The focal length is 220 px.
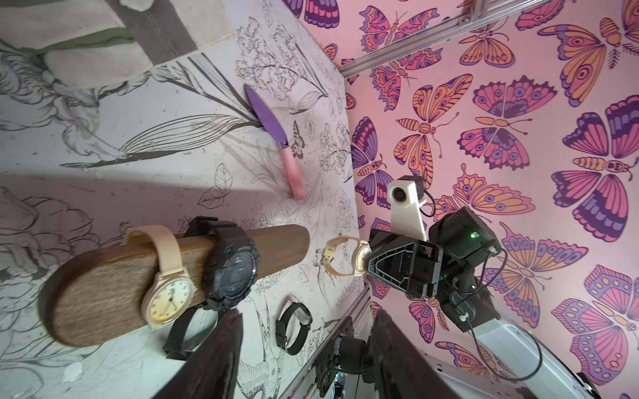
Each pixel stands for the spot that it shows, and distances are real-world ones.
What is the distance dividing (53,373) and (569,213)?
924 mm

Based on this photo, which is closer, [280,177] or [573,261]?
[280,177]

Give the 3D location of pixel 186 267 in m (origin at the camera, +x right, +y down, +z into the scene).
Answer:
(-0.091, 0.050, 0.167)

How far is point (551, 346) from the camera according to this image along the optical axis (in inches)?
22.61

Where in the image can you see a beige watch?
(339, 255)

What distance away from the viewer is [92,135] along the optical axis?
19.4 centimetres

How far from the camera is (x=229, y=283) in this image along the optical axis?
0.183 m

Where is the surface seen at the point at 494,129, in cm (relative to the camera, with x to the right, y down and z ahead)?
(52.2, -17.3, 62.7)

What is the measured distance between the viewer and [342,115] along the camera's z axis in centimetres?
76.5

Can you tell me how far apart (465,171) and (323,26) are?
569mm

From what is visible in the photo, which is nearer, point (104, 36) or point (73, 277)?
point (73, 277)

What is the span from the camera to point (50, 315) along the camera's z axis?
110 millimetres

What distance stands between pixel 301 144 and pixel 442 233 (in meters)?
0.317

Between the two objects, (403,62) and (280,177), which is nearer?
(280,177)

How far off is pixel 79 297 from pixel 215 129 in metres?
0.233

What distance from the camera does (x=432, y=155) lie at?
70.7 cm

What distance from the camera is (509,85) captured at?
2.003ft

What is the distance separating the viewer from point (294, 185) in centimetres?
43.0
